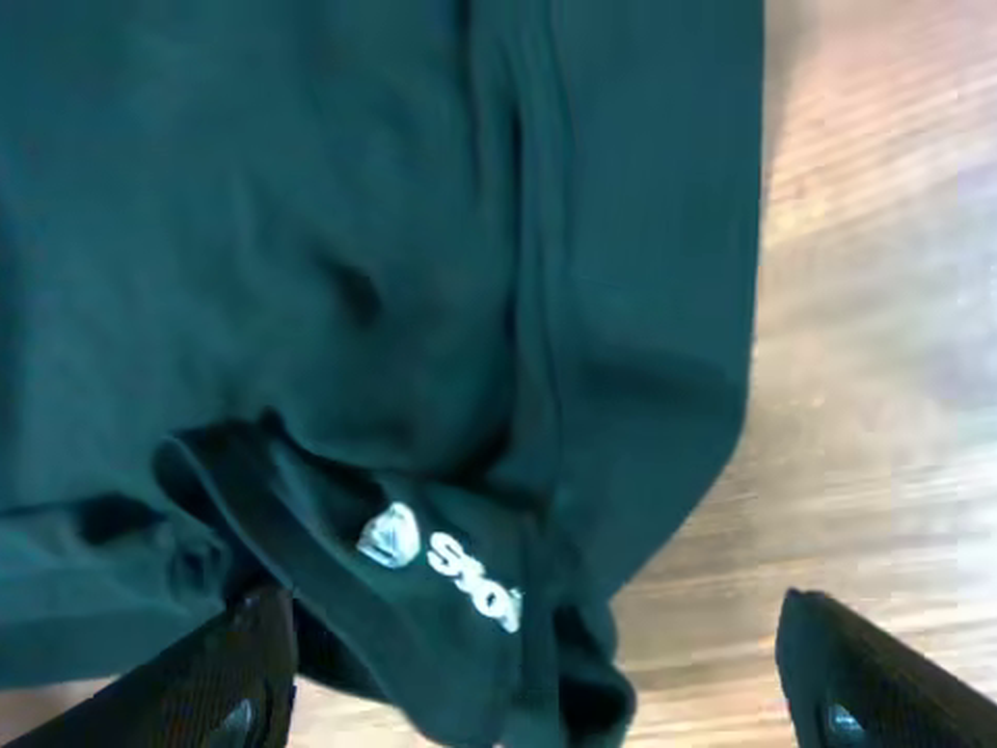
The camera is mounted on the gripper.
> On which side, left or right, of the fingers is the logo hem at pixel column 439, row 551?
Left.
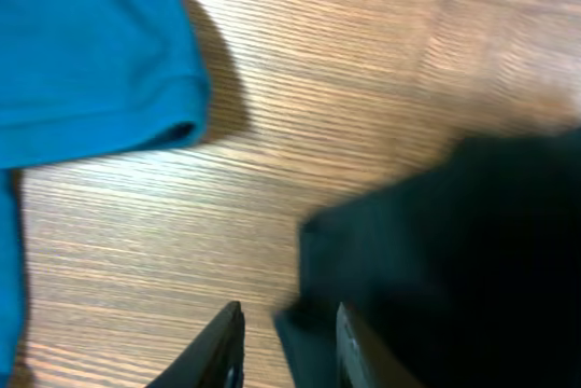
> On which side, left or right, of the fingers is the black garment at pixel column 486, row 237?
Right.
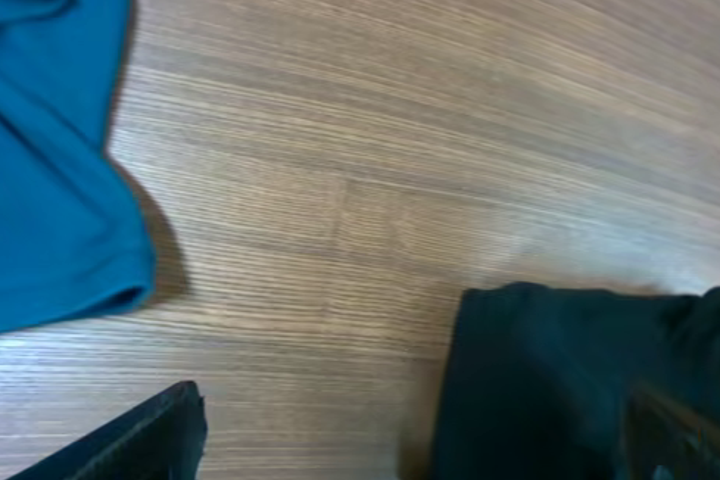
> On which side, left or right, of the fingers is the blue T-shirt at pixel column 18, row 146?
Left.
